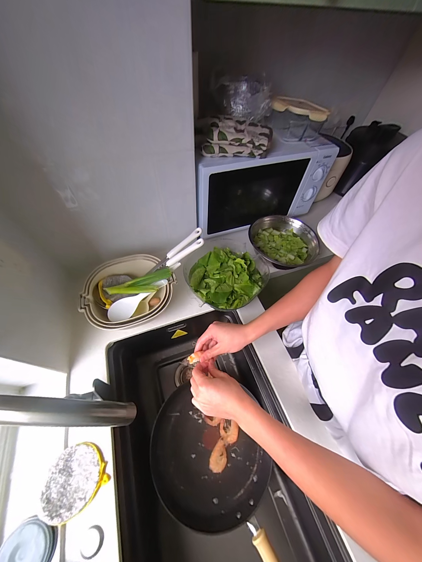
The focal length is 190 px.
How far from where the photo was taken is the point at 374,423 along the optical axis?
273mm

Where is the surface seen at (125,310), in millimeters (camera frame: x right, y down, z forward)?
(-235, 80, 529)

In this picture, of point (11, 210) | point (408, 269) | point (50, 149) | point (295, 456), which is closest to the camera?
point (408, 269)

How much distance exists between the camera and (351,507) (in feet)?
0.796

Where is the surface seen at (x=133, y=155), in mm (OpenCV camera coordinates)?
(-181, -293, 449)

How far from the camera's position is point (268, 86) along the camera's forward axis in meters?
0.576

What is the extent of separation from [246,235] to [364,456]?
663mm

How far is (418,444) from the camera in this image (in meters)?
0.224

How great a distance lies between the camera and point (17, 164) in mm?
421

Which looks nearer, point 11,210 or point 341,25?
point 11,210

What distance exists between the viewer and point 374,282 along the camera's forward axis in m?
0.266

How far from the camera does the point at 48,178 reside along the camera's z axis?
0.460m

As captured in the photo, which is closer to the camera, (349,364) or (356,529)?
(356,529)

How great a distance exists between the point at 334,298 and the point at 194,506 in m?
0.593

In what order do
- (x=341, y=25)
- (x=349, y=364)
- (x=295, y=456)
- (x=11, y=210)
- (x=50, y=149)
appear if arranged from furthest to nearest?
1. (x=341, y=25)
2. (x=11, y=210)
3. (x=50, y=149)
4. (x=349, y=364)
5. (x=295, y=456)

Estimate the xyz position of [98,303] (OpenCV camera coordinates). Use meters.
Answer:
(-0.303, 0.060, 0.522)

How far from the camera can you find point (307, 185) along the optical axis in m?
0.715

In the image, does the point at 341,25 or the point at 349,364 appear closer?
the point at 349,364

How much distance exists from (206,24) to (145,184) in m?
0.323

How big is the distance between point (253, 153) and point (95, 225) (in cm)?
50.3

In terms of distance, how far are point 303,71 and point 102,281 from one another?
100.4 cm

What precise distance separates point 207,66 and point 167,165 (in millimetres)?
280

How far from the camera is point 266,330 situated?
0.431m
